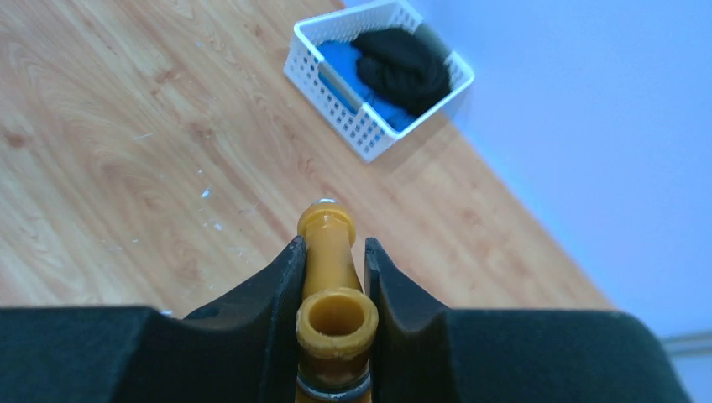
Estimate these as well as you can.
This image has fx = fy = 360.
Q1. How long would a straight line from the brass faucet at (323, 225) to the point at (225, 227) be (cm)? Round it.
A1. about 27 centimetres

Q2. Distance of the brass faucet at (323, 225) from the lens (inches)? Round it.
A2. about 6 inches

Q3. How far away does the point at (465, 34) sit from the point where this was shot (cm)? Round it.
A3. about 63 centimetres

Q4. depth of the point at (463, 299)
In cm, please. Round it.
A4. about 51 centimetres

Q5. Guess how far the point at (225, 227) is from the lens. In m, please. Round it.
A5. about 0.39 metres

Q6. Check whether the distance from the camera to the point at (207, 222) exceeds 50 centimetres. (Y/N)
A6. N

